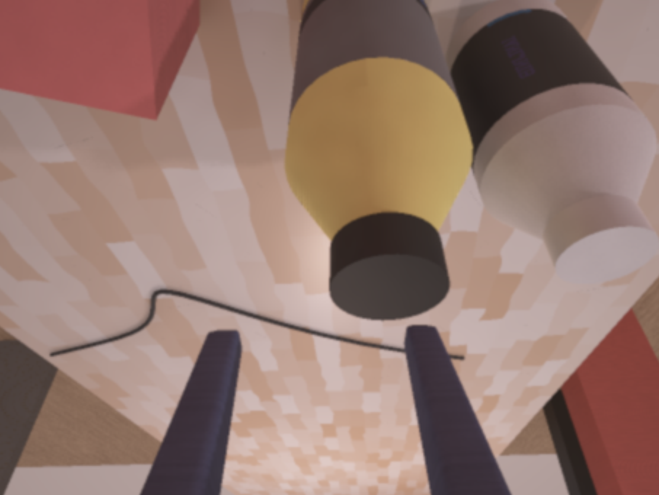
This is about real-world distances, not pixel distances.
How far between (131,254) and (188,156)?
0.394 ft

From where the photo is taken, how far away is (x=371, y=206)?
10.7 centimetres

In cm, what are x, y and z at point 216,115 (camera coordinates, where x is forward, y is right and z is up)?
(24.0, -6.4, 7.4)

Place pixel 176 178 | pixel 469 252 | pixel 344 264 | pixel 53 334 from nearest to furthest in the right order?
pixel 344 264
pixel 176 178
pixel 469 252
pixel 53 334

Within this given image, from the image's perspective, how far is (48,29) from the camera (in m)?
0.129

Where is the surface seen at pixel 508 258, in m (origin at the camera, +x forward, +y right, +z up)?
(0.341, 0.144, -0.009)

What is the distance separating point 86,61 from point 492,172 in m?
0.141

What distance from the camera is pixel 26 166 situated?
10.68 inches

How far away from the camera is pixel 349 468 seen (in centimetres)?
91.9

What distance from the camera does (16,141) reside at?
0.841ft

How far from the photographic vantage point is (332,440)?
753 mm

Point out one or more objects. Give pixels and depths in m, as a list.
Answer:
- block [83,26]: 0.128 m
- bottle [376,137]: 0.110 m

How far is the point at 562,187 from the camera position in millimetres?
136

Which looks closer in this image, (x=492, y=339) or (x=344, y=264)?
(x=344, y=264)

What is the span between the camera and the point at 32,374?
211.3 centimetres

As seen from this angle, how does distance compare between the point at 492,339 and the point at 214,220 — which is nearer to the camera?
the point at 214,220

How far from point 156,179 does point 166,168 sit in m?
0.014

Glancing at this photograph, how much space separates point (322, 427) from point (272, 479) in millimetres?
418
